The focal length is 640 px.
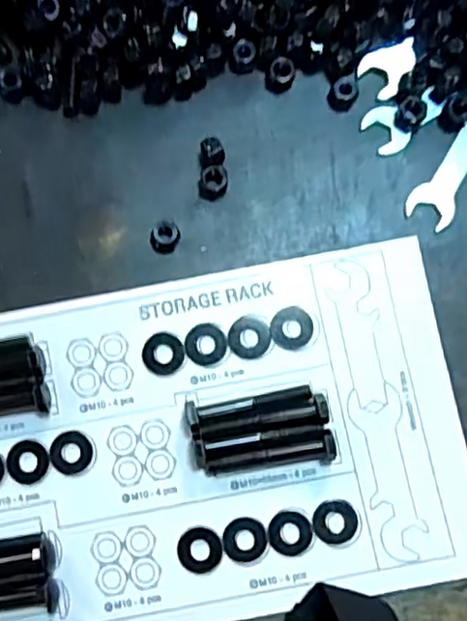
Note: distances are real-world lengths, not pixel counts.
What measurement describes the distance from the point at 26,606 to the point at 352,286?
0.255 meters

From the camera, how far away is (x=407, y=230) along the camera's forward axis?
39.4 cm

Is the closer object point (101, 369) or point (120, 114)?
point (101, 369)

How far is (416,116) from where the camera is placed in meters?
0.404

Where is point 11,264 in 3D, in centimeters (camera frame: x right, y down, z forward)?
(-13.3, -2.8, 37.7)

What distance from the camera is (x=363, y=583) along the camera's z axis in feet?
1.115

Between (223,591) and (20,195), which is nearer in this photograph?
(223,591)

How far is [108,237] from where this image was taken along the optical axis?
15.10 inches

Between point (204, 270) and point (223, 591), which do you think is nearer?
point (223, 591)

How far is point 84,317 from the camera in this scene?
14.56 inches

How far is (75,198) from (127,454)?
0.516 ft

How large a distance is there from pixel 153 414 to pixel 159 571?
3.39 inches

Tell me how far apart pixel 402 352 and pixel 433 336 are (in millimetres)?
20

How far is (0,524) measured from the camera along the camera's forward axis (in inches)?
13.37

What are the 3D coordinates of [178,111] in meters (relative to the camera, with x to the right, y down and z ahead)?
(-0.035, -0.122, 0.406)

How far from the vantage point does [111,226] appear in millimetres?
385

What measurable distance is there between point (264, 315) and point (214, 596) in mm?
159

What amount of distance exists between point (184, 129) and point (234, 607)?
11.06 inches

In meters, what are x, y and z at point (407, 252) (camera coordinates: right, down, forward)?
(0.099, -0.032, 0.383)

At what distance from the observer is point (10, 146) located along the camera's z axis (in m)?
0.395

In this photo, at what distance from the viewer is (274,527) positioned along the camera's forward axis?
34.6 centimetres
